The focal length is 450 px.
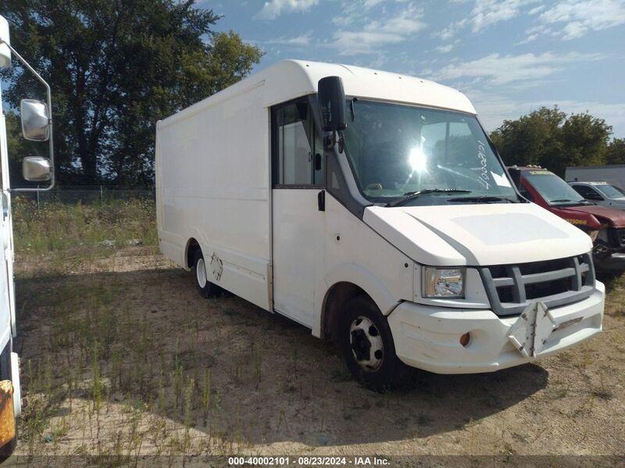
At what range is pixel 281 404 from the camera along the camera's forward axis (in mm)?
3820

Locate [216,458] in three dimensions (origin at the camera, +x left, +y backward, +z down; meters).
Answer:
(0.67, -3.10, 1.56)

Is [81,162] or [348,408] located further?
[81,162]

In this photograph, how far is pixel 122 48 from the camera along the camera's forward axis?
78.4 feet

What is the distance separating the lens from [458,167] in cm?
432

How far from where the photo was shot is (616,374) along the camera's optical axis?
174 inches

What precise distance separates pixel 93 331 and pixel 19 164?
20.4 metres

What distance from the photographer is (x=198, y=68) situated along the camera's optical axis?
25672mm

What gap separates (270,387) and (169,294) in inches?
155

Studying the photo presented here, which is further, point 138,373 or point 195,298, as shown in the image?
point 195,298

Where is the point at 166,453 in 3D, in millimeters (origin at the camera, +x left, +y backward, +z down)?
(1026, -3146, 1546)

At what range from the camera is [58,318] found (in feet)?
20.3

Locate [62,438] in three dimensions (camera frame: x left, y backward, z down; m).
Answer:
(1.85, -3.31, 1.52)

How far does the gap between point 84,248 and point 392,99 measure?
1058cm

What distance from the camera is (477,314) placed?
3.18 m

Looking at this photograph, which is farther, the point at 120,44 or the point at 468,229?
the point at 120,44

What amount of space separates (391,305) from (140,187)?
23.4m

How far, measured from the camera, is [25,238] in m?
12.3

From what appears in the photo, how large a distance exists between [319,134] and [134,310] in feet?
13.6

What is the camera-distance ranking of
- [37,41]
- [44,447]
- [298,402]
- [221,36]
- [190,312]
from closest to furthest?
[44,447]
[298,402]
[190,312]
[37,41]
[221,36]

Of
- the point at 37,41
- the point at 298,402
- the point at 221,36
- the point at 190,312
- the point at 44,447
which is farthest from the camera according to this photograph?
the point at 221,36

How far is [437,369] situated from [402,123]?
224cm

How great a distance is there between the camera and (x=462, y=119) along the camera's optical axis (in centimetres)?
476
